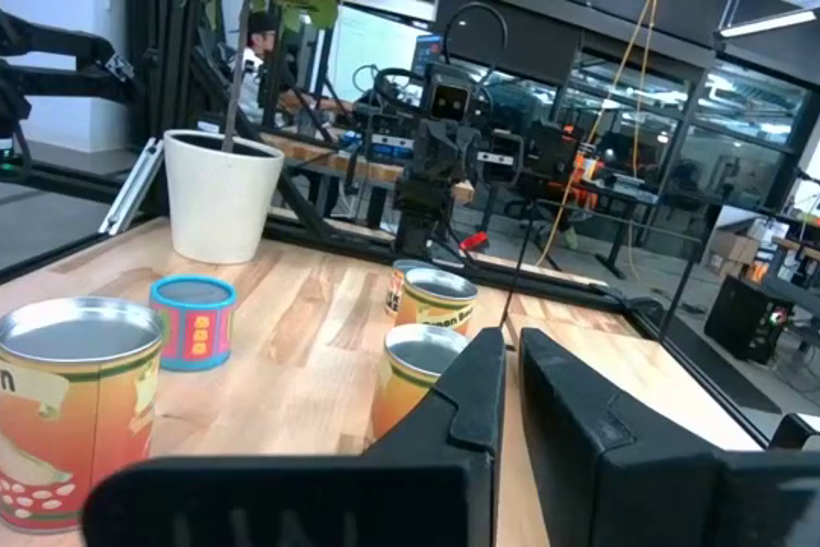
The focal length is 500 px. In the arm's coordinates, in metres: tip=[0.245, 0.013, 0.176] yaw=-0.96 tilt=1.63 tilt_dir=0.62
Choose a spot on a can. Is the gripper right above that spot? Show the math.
Can: pixel (76, 344)
Spot straight below the gripper: below the picture
Offset right in the picture: about -0.179 m
Offset up in the picture: about 0.117 m
Picture right, in the arm's axes = (cos(yaw), sin(yaw)) = (cos(-0.96), sin(-0.96)) = (0.574, -0.819)
Picture up, in the arm's axes = (-sin(yaw), cos(yaw)) = (0.819, 0.574)
Move = offset right * picture right + offset up * picture up = -0.179 * (0.574, -0.819) + 0.117 * (0.819, 0.574) = (-0.007, 0.214) m
Target = tip + move = (0.245, 0.013) + (-0.007, 0.214) = (0.238, 0.227) m
Length of the move = sqrt((-0.007)^2 + 0.214^2) = 0.214 m
Lined up (within 0.02 m)? 0.214 >= 0.02, so no
